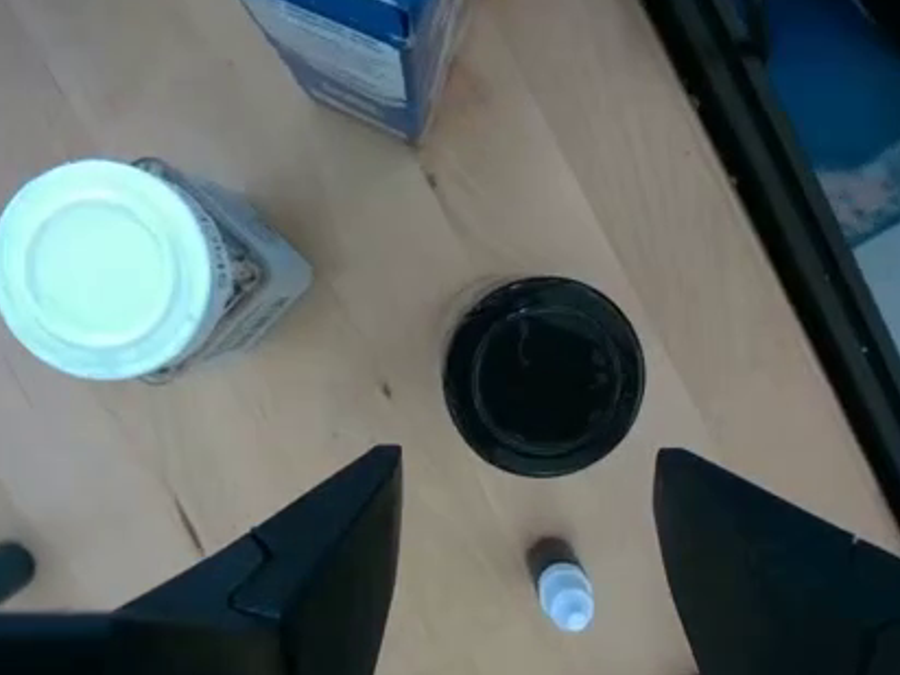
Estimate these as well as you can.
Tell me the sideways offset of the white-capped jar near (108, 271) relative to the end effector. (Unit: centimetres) 8.2 centimetres left.
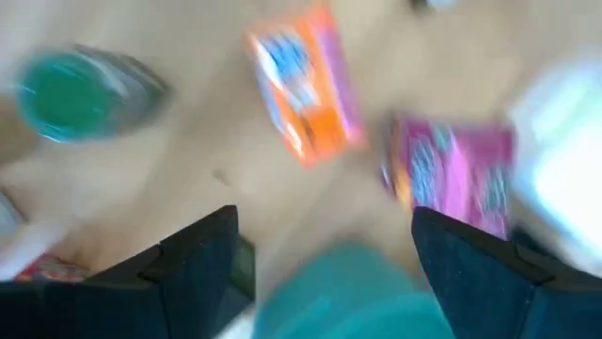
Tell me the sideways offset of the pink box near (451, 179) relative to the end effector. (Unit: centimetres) 7.7 centimetres right.
